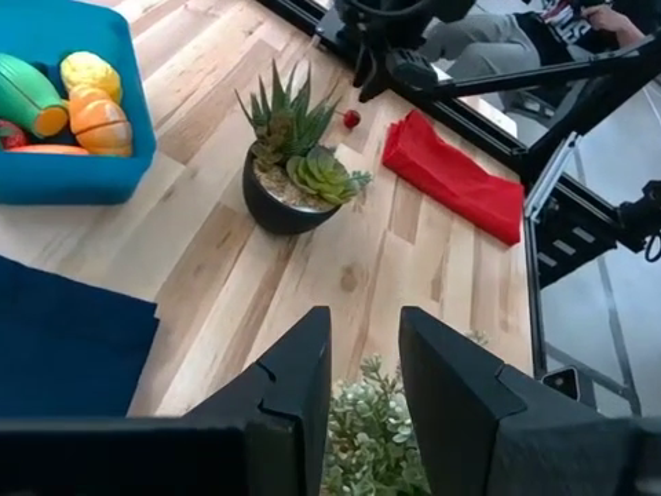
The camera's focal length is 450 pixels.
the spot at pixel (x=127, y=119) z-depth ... 397 mm
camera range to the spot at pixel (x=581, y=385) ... 464 mm
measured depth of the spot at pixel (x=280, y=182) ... 408 mm
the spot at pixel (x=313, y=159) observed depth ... 417 mm
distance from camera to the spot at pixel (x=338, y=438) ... 233 mm
